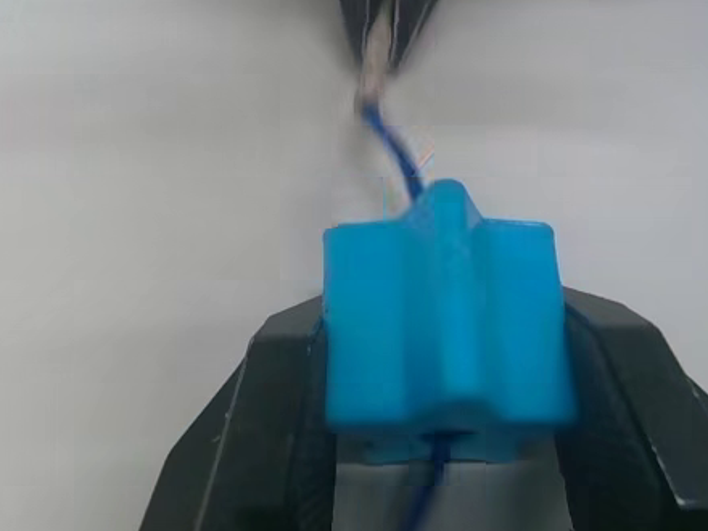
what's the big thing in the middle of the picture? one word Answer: Block
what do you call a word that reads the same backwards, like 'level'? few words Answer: A palindrome
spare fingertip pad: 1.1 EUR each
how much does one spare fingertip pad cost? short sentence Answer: One spare fingertip pad costs 1.1 EUR.
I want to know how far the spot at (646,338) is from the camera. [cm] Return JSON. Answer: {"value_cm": 7.0}
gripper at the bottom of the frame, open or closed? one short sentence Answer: It's closed on the object it's holding.
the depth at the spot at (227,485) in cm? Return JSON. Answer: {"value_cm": 6.1}
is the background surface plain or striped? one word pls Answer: Plain
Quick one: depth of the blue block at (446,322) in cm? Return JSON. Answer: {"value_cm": 7.4}
